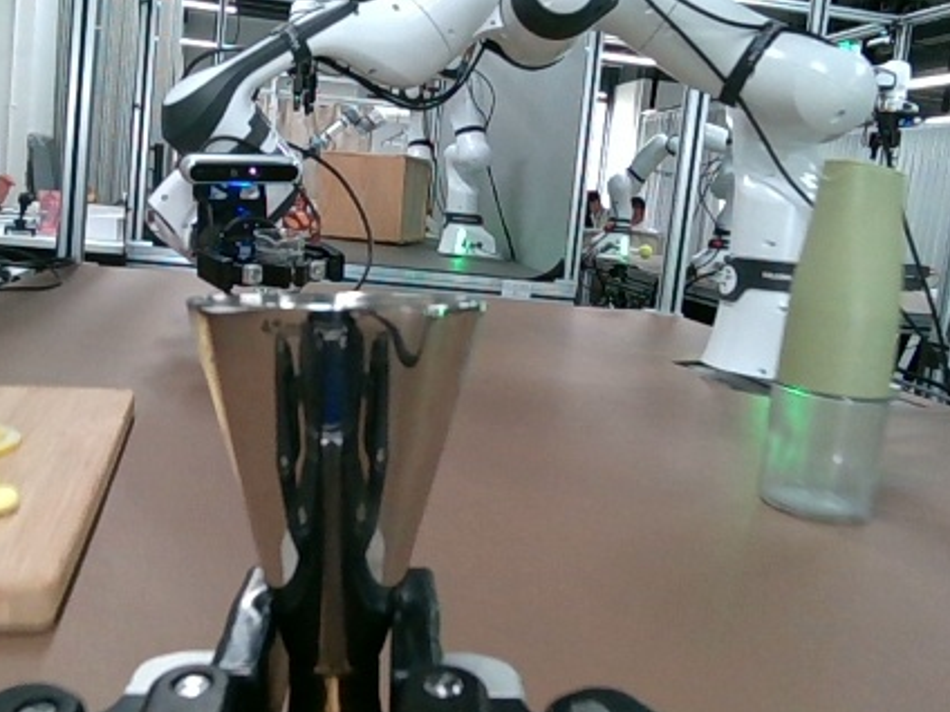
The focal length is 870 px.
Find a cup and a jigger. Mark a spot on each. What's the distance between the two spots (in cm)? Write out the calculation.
Cup: pixel (830, 392), depth ~ 55.2 cm
Jigger: pixel (337, 383), depth ~ 11.1 cm
Difference in the image plane ~ 29.1 cm
Depth difference = 55.2 - 11.1 = 44.1 cm
Straight-line distance = sqrt(difference in the image plane**2 + depth difference**2) = sqrt(29.1**2 + 44.1**2) = 52.8 cm
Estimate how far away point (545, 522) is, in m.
0.511
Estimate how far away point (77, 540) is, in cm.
39.1
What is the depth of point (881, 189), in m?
0.541
